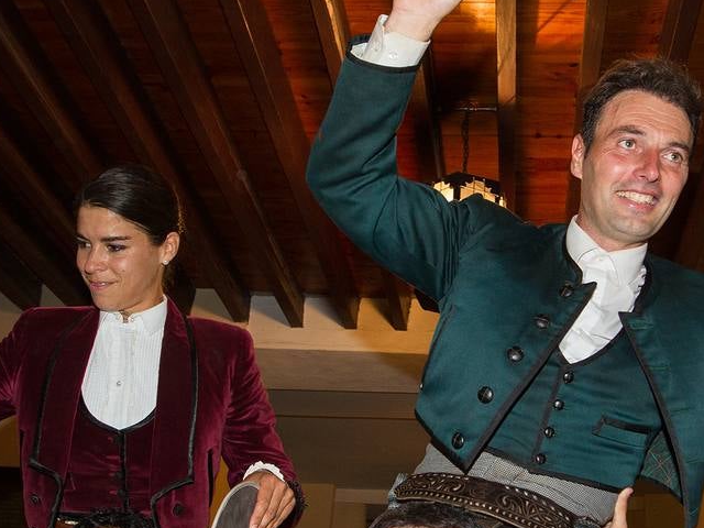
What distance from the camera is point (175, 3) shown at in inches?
180

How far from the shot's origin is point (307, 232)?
20.4 feet

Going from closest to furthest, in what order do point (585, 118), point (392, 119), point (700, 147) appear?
1. point (392, 119)
2. point (585, 118)
3. point (700, 147)

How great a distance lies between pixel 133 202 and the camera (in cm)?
259

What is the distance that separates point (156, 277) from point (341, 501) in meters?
8.84

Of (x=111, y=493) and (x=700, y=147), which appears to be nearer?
(x=111, y=493)

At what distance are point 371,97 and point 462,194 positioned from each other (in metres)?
2.93

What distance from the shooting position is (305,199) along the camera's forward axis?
18.4 feet

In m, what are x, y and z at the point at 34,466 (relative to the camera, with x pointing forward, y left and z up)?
(2.51, 0.70, -0.45)

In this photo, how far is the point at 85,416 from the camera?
8.34ft

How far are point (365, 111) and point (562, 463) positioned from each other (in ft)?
2.05

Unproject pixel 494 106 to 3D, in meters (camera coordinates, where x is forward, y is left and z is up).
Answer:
(5.23, -0.65, 0.72)

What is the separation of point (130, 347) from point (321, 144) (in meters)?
1.10

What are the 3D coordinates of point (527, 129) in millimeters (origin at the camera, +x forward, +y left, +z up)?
(5365, -826, 631)

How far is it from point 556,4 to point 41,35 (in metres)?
2.20

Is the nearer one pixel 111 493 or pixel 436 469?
pixel 436 469

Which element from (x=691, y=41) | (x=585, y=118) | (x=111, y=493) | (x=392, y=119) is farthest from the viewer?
(x=691, y=41)

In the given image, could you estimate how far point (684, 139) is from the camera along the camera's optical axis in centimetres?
196

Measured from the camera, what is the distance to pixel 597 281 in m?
1.91

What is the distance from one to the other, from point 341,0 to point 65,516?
2.51m

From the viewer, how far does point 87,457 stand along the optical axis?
2.52m

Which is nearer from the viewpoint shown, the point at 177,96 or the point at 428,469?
the point at 428,469

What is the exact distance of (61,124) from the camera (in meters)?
5.28
